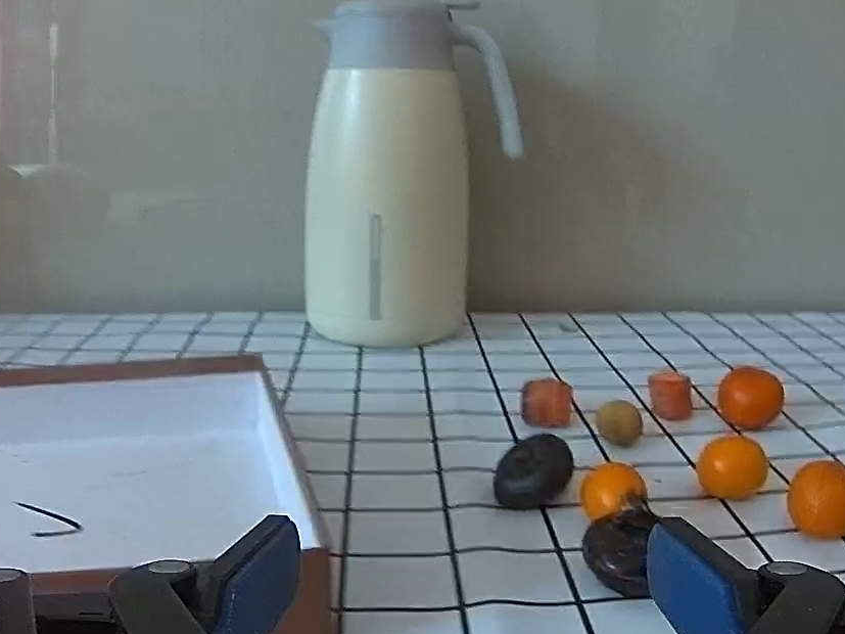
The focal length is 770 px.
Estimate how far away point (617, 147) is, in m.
0.708
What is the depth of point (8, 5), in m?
0.601
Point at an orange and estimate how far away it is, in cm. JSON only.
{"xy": [824, 496], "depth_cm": 32.9}
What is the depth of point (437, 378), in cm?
54.3
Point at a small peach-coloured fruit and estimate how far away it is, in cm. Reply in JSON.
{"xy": [750, 395], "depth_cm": 45.5}
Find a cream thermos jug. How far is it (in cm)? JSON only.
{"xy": [386, 182], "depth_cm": 56.2}
